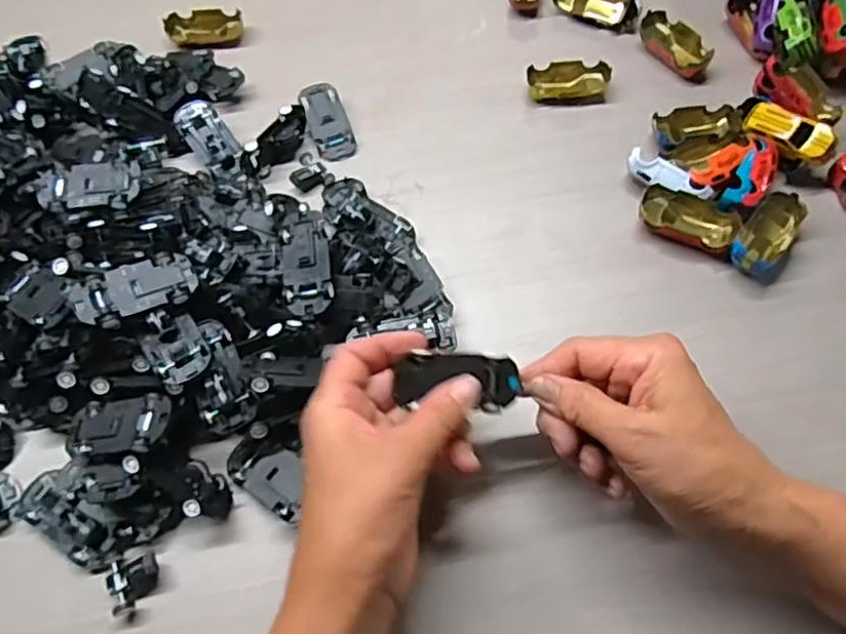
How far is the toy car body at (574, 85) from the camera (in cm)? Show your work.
Edge pixels: (526, 79), (611, 79)
Actual size: about 6.6 cm
Size in pixels = 611 - 526 = 85 px
Focal length: about 660 px
Depth = focal length * actual size / size in pixels = 660 * 6.6 / 85 = 51.2 cm
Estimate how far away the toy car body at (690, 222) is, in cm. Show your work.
Edge pixels: (640, 202), (735, 237)
Actual size: about 7.0 cm
Size in pixels = sqrt((735 - 640)^2 + (237 - 202)^2) = 101 px
Depth = focal length * actual size / size in pixels = 660 * 7.0 / 101 = 45.7 cm
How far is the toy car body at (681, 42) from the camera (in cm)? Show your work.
Edge pixels: (641, 20), (708, 67)
Actual size: about 6.7 cm
Size in pixels = sqrt((708 - 641)^2 + (67 - 20)^2) = 82 px
Depth = focal length * actual size / size in pixels = 660 * 6.7 / 82 = 53.9 cm
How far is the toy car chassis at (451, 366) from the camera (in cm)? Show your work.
Edge pixels: (392, 380), (523, 386)
Actual size: about 6.7 cm
Size in pixels = sqrt((523 - 392)^2 + (386 - 380)^2) = 131 px
Depth = focal length * actual size / size in pixels = 660 * 6.7 / 131 = 33.8 cm
